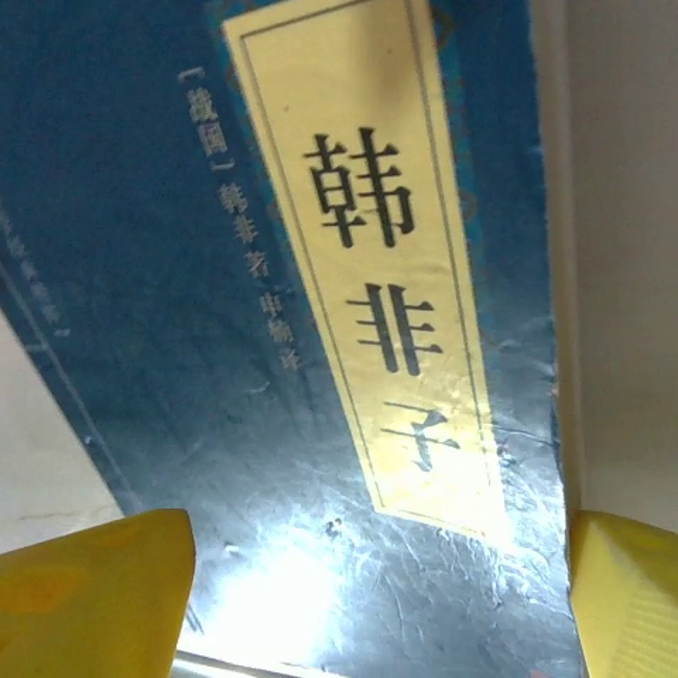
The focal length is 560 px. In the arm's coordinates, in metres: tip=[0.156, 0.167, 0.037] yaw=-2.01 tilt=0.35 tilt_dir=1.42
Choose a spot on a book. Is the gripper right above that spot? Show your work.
Book: pixel (134, 281)
Where the gripper would land: (404, 476)
Offset right in the image ≈ -0.057 m
Offset up in the image ≈ 0.030 m
Image right, in the arm's axes = (cos(yaw), sin(yaw)) = (cos(-2.01), sin(-2.01)) = (-0.425, -0.905)
Image up, in the arm's axes = (-sin(yaw), cos(yaw)) = (0.905, -0.425)
Move = offset right × image right + offset up × image up = -0.057 × (-0.425, -0.905) + 0.030 × (0.905, -0.425) = (0.051, 0.039) m
Target = tip + move = (0.156, 0.167) + (0.051, 0.039) = (0.207, 0.206) m
Length of the move = √(0.051² + 0.039²) = 0.064 m
Lined up (within 0.02 m)? 0.064 ≥ 0.02, so no
